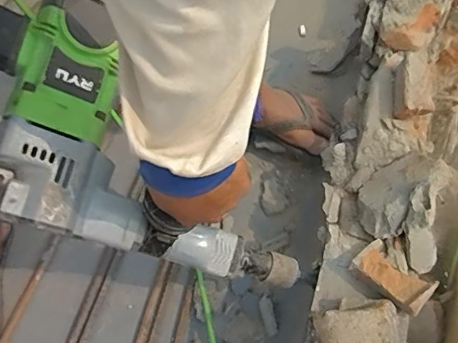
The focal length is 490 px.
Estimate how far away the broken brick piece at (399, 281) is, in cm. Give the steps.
Opposite edges: (360, 251), (427, 301)
Actual size ≈ 10.3 cm
Apparent size = √((427 − 360)² + (301 − 251)²) = 84 px
Depth = focal length × actual size / apparent size = 490 × 10.3 / 84 = 60.1 cm
